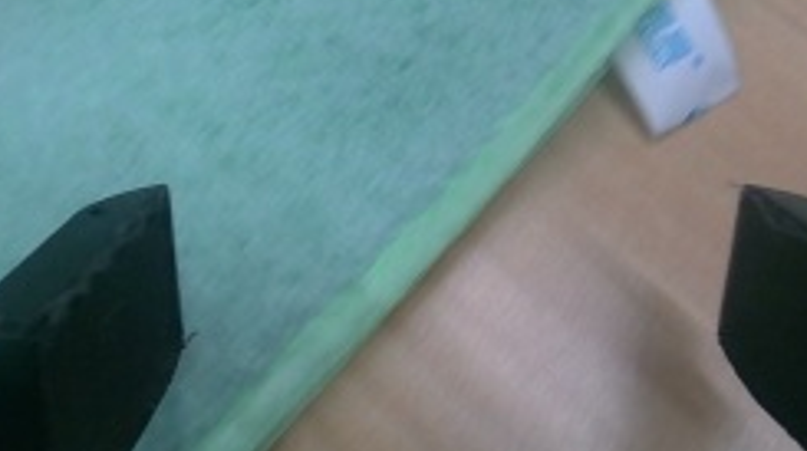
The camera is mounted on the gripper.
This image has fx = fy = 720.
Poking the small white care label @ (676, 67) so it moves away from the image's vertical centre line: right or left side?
left
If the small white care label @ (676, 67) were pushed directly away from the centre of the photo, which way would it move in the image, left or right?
right
